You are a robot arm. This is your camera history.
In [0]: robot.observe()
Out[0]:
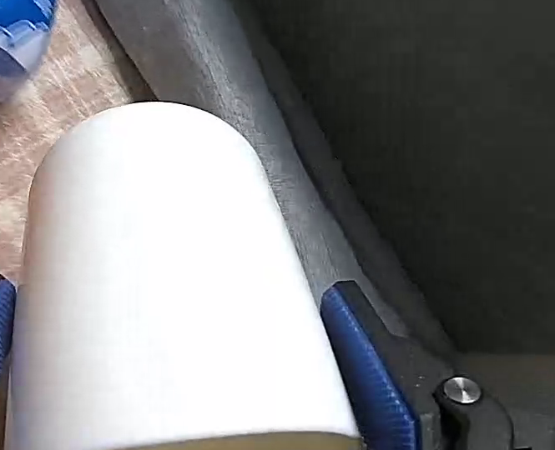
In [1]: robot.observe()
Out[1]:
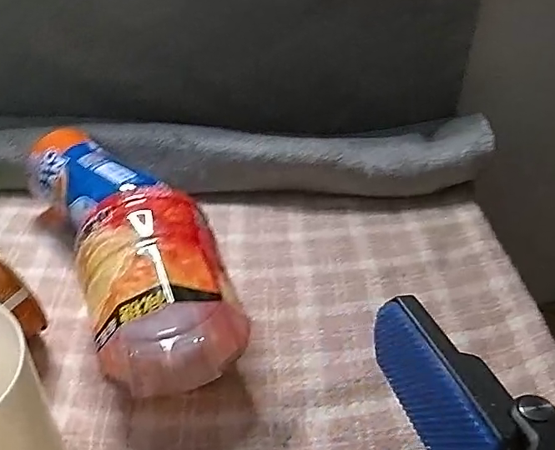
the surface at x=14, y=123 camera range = 41.3 cm
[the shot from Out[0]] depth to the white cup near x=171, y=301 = 8.8 cm
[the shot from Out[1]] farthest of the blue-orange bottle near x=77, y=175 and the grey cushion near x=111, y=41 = the grey cushion
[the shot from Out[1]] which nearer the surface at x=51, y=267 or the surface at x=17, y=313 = the surface at x=17, y=313
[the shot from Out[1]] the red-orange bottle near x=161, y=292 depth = 23.2 cm
